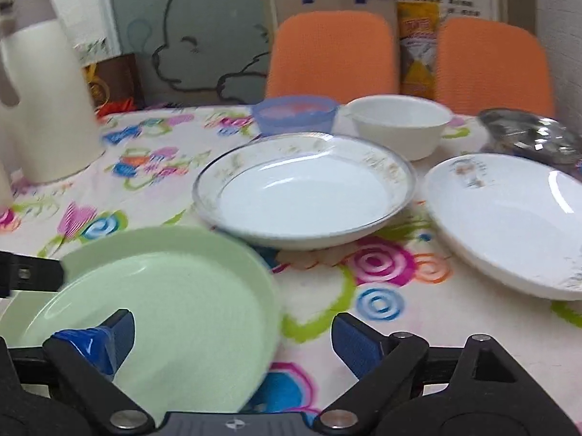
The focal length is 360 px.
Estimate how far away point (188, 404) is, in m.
0.141
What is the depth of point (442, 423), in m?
0.049
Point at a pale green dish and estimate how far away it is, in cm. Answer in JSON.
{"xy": [200, 296], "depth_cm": 19.4}
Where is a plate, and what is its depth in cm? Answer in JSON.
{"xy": [297, 190], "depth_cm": 31.2}
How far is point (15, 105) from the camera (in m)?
0.343
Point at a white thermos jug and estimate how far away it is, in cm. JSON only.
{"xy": [30, 58], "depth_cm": 34.4}
